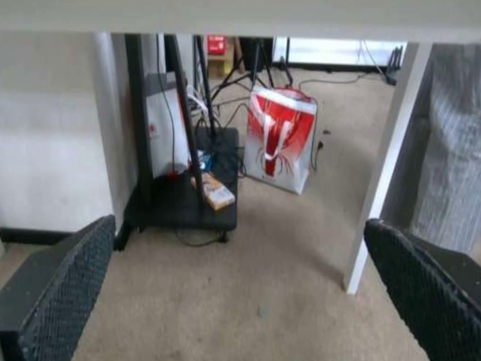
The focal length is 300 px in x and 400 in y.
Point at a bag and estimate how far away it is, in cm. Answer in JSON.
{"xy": [281, 119], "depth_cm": 126.9}
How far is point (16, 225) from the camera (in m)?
1.08
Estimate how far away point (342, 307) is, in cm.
93.6
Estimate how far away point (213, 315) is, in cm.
90.7
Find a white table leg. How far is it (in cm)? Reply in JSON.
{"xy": [416, 52], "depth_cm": 66.0}
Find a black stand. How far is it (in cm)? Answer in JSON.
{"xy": [167, 202], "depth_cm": 116.7}
